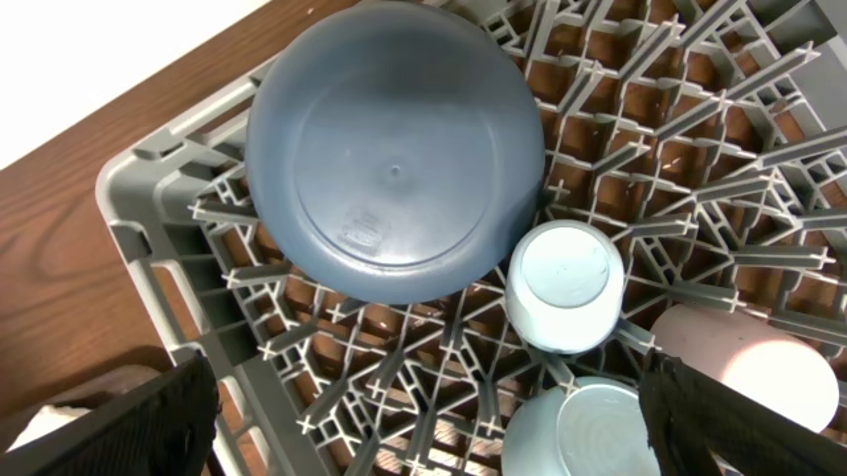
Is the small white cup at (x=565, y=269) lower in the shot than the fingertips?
No.
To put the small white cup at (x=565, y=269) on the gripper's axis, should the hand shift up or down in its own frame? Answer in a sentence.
The gripper should go down.
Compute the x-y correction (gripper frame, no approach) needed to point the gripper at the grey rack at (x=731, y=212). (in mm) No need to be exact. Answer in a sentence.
It's 234 mm right and 46 mm down in the gripper's frame.
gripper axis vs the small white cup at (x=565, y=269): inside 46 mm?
No
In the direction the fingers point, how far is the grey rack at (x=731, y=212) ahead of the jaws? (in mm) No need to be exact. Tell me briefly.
About 231 mm.
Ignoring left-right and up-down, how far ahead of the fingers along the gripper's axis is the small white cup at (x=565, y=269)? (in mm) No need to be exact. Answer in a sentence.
I'd say 125 mm.
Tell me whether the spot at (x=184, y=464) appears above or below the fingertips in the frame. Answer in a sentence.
In the frame, the spot at (x=184, y=464) is below the fingertips.
